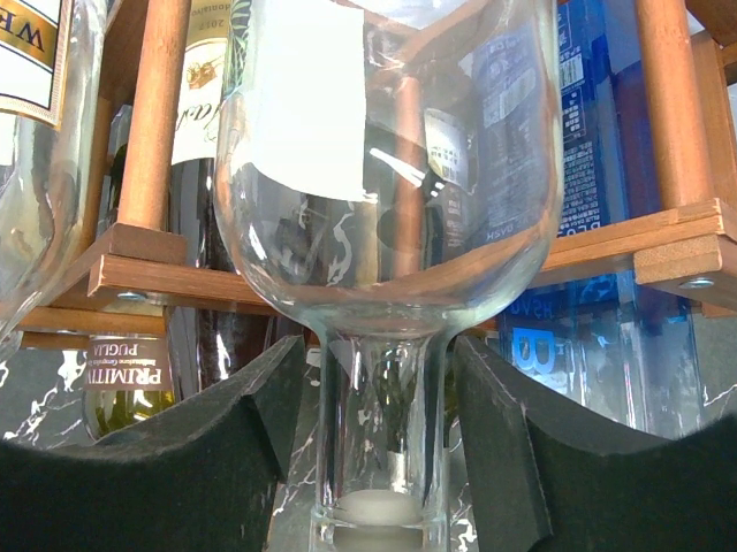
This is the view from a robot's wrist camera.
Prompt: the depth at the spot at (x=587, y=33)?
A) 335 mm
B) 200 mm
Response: B

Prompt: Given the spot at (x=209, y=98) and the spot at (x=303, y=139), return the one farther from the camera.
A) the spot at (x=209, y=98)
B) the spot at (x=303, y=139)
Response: A

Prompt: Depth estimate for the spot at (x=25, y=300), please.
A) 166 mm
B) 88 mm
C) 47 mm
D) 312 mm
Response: A

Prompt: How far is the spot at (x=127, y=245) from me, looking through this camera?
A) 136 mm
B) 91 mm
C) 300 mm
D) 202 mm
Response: A

